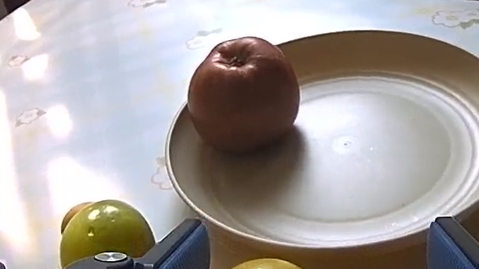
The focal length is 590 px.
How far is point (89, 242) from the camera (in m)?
0.24
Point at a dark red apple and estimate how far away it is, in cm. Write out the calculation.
Pixel: (243, 93)
Edge pixels: (191, 120), (293, 69)
Size in pixels = √((293 − 191)² + (120 − 69)²) = 114 px
Actual size ≈ 6.4 cm
Distance from the camera = focal length × actual size ÷ size in pixels = 590 × 6.4 ÷ 114 = 33.1 cm
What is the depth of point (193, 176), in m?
0.31
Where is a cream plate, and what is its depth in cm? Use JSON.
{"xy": [408, 129], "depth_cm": 33.9}
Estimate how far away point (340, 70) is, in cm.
39.5
